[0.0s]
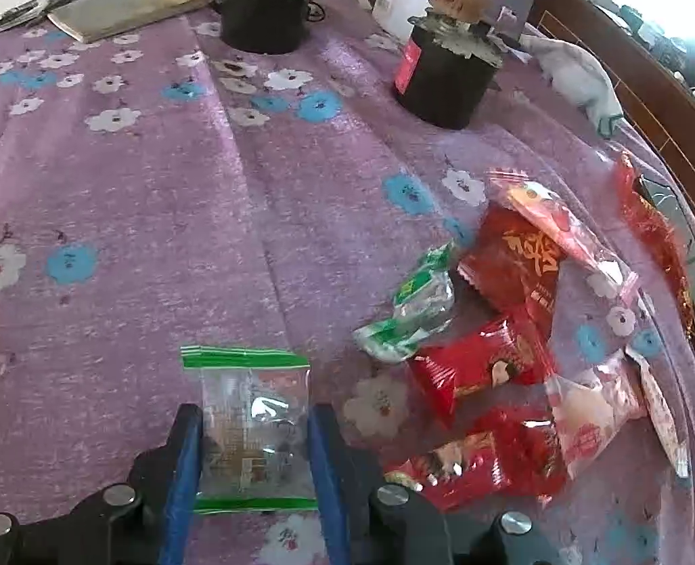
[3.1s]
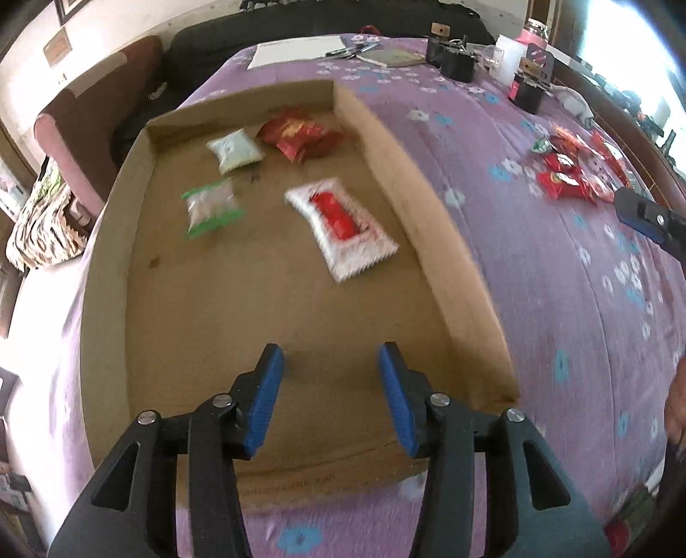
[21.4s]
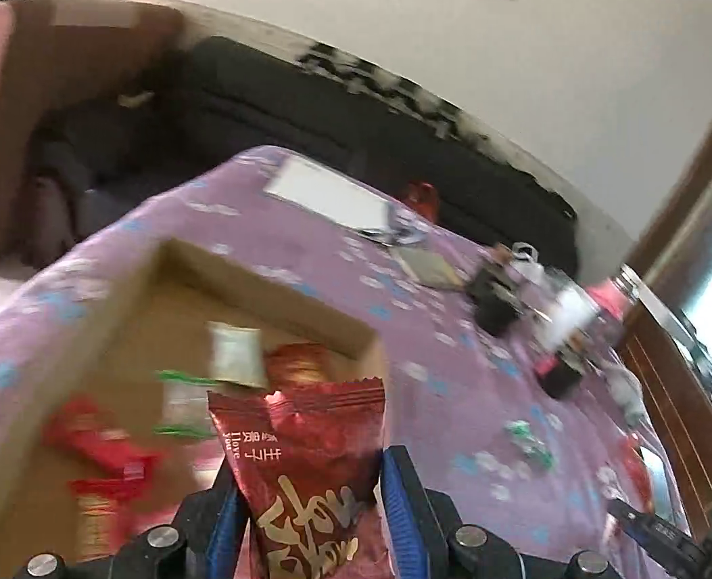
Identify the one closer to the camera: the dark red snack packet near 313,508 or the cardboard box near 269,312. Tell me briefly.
Should be the dark red snack packet.
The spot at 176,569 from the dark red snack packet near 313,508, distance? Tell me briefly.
Approximately 1.6 in.
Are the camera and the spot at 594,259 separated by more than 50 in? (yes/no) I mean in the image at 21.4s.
Yes
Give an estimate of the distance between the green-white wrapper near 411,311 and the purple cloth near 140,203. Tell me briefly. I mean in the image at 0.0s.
Somewhere around 4.5 in.
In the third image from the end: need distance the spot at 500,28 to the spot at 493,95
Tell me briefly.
approx 2.2 in
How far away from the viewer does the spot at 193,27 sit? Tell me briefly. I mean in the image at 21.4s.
60.0 in from the camera.
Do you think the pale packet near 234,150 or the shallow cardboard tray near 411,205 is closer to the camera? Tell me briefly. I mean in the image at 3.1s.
The shallow cardboard tray, it seems.
